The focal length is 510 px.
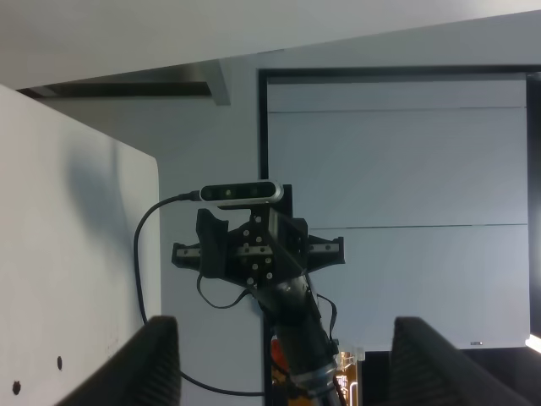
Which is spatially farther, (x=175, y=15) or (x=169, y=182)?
(x=169, y=182)

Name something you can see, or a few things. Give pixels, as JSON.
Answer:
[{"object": "orange-yellow sticker", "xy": [300, 401]}]

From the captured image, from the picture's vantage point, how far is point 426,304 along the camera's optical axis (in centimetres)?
171.5

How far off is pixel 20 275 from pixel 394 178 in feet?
4.84

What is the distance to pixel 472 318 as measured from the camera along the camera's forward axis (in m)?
1.72

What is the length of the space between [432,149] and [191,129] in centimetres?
81.0

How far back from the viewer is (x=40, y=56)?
0.52 m

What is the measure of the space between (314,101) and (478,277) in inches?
31.64

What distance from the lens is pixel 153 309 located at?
0.88m

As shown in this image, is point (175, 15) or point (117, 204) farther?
point (117, 204)

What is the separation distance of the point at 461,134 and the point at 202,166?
876 millimetres

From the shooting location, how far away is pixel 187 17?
1.497ft

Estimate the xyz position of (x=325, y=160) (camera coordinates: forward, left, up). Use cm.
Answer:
(172.3, -16.8, 15.5)

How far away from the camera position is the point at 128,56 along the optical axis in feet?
1.72

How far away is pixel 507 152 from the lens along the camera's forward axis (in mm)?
1748

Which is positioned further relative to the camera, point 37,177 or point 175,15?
point 175,15

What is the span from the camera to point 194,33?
486mm

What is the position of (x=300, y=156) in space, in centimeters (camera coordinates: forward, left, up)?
(172.0, -8.5, 16.9)
